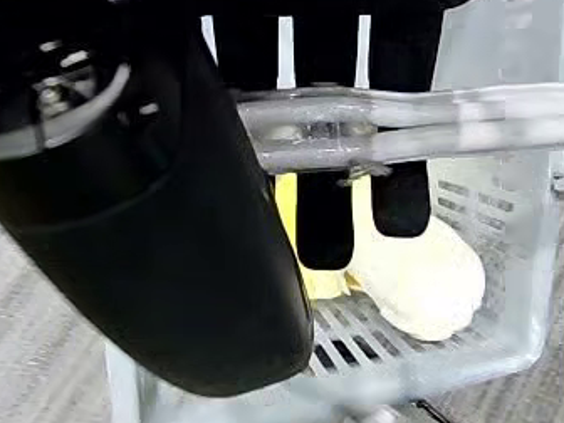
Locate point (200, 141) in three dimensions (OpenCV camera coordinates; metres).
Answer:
(-0.010, -0.009, 0.061)

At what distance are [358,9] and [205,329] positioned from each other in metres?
0.051

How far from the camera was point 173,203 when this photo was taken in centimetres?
6.1

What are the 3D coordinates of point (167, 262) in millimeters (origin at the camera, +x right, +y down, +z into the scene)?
(-14, 6, 64)

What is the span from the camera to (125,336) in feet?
0.236

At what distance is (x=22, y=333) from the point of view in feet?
2.112

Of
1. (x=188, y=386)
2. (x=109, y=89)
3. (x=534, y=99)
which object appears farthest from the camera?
(x=534, y=99)

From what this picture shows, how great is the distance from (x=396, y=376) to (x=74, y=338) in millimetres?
466

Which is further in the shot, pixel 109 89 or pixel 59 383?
pixel 59 383

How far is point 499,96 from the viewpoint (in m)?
0.118

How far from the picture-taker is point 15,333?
64.5 cm

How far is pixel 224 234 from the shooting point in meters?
0.068

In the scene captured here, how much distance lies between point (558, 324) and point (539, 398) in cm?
8.5

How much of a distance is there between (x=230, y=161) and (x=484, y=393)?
603 mm

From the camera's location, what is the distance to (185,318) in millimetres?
71

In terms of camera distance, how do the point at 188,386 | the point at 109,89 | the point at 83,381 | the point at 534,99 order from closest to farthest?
the point at 109,89 → the point at 188,386 → the point at 534,99 → the point at 83,381

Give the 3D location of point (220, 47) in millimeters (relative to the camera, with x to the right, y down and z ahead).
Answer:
(-13, -35, 104)

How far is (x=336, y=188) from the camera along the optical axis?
0.126 m

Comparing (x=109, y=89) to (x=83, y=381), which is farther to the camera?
(x=83, y=381)

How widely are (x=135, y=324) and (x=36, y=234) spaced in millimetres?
20

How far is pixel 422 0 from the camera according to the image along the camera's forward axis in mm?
70

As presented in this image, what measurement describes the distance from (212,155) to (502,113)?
0.083m

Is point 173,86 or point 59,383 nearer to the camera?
point 173,86
